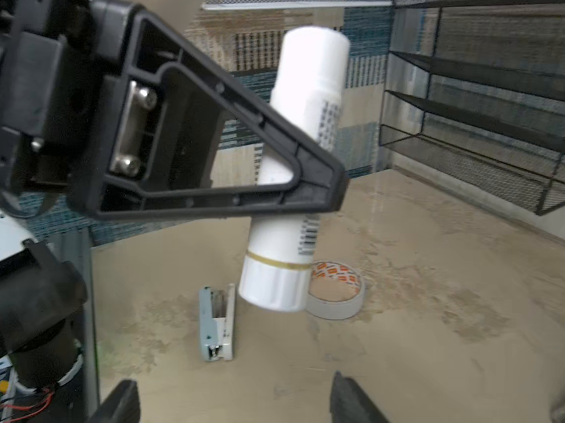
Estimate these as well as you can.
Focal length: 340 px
- With respect to the TCP, which is closer, the white glue stick at x=313, y=62 or the tape roll at x=336, y=287?
- The white glue stick
